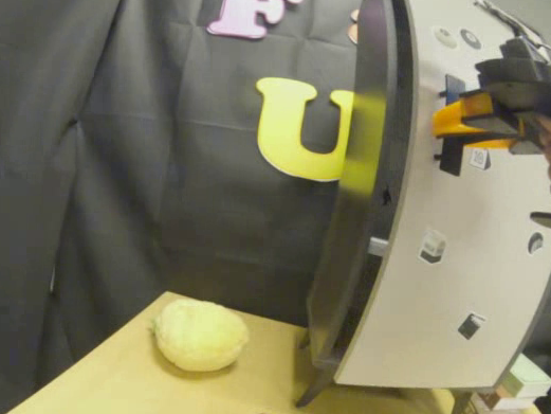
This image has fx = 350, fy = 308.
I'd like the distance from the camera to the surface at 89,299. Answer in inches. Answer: 34.4 in
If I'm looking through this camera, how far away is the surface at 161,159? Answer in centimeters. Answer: 88.6 cm
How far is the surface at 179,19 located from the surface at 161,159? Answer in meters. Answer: 0.542 m
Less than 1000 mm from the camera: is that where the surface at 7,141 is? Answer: yep
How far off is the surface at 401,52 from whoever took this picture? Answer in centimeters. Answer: 44.7 cm
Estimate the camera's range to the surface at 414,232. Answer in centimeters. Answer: 42.8 cm
